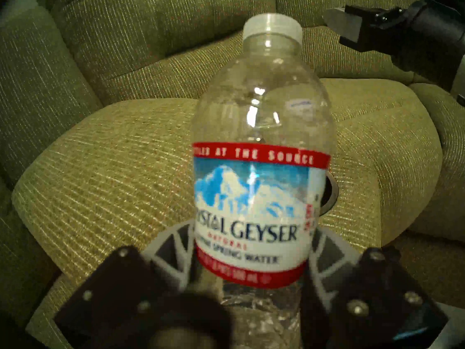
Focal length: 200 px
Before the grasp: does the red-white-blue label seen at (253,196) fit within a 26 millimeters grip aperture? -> no
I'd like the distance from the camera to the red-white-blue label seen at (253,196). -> around 0.071 meters
